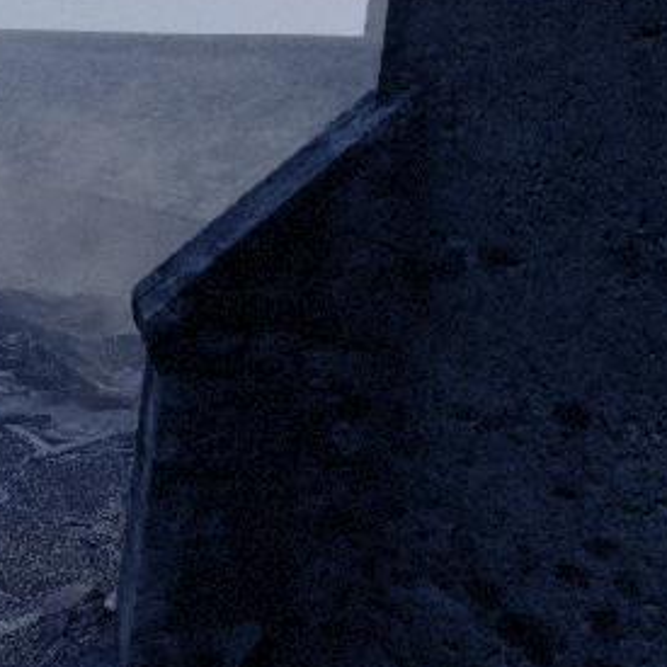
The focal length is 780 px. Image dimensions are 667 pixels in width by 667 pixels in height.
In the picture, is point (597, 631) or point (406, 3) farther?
point (406, 3)

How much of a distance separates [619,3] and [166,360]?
2.20 meters

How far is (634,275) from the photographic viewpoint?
2763 mm

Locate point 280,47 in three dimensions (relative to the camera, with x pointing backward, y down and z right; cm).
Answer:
(-2879, -1020, -165)

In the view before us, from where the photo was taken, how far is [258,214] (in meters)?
3.38

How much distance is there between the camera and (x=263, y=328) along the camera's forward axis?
334 cm

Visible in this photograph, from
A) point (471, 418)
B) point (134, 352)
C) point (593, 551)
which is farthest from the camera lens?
point (134, 352)

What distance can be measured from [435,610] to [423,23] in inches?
104

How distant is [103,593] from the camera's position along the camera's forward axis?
798cm

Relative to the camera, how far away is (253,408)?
3.42 metres

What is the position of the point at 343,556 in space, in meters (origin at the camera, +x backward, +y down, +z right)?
(-3.76, 1.08, 0.07)

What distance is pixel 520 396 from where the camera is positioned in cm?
316

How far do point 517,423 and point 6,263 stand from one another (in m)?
26.7

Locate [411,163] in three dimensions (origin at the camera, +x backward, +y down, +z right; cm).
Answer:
(-343, -75, 36)

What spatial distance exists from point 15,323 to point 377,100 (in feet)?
52.4

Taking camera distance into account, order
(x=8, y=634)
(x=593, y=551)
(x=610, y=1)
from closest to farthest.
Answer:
(x=610, y=1) → (x=593, y=551) → (x=8, y=634)

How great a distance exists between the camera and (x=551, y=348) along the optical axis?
3034 millimetres

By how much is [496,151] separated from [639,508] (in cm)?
155

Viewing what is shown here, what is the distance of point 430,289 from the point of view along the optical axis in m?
3.45

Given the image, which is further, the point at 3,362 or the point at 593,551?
the point at 3,362

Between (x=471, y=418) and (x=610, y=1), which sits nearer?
(x=610, y=1)

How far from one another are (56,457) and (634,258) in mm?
10646

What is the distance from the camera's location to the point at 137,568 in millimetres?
3498
